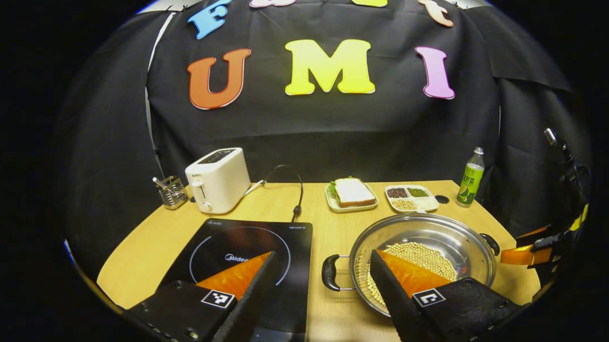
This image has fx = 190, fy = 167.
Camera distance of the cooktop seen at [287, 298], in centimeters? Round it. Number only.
19
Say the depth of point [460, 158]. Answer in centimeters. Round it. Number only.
62
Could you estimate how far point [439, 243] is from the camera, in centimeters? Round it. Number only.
26
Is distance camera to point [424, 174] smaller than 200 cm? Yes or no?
yes
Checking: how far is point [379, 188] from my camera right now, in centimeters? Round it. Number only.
57
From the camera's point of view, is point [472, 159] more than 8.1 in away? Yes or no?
yes
